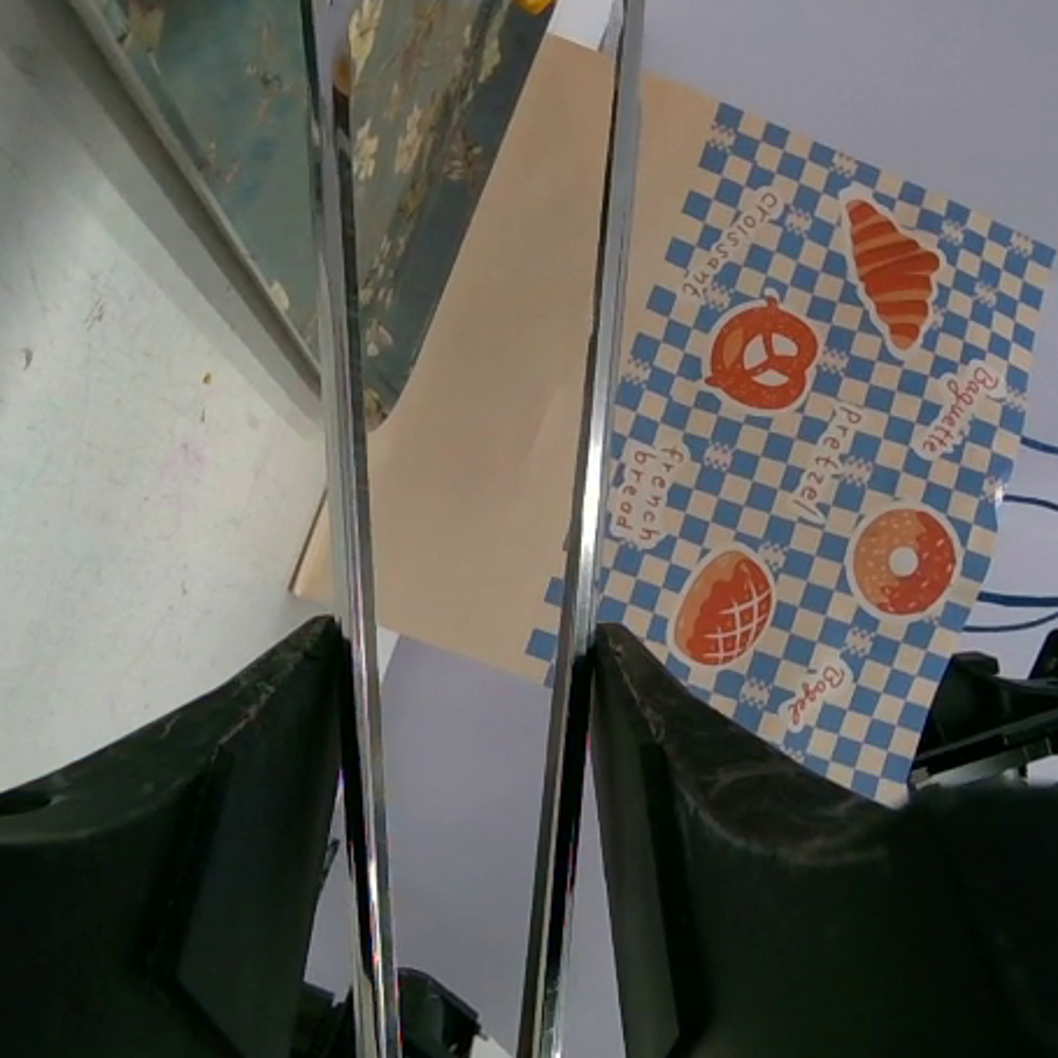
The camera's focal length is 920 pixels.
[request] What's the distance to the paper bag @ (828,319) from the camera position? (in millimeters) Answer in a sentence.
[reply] The camera sees the paper bag @ (828,319) at a depth of 414 millimeters.
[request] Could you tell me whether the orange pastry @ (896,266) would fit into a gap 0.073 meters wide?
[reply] Yes
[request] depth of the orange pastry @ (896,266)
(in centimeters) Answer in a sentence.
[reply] Looking through the camera, the orange pastry @ (896,266) is about 41.8 centimeters away.
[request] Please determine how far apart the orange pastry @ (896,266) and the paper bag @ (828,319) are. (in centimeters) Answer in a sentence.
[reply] The vector from the orange pastry @ (896,266) to the paper bag @ (828,319) has a length of 4.2 centimeters.
